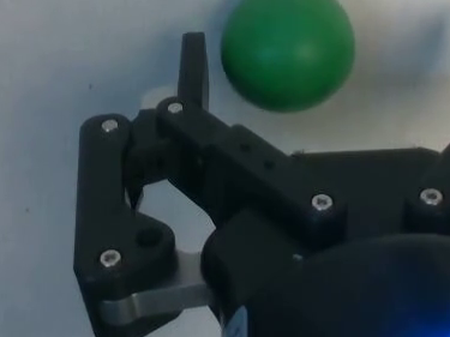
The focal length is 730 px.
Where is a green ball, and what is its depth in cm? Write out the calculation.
Pixel: (287, 43)
Edge pixels: (241, 0), (334, 93)
Size in the image = √((334 − 241)² + (93 − 0)²) = 132 px
True size ≈ 4.3 cm
Distance from the camera = focal length × true size / size in the image = 730 × 4.3 / 132 = 23.8 cm
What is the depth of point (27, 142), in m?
0.303
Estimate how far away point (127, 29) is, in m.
0.267
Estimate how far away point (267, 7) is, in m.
0.225
